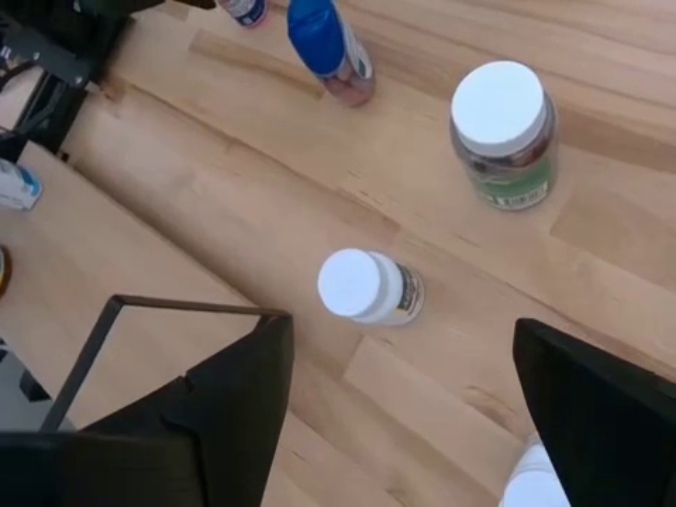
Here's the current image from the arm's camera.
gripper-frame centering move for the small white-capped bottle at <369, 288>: 0.8 centimetres to the left, 6.2 centimetres down.
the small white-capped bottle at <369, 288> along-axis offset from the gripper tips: 16.5 centimetres.
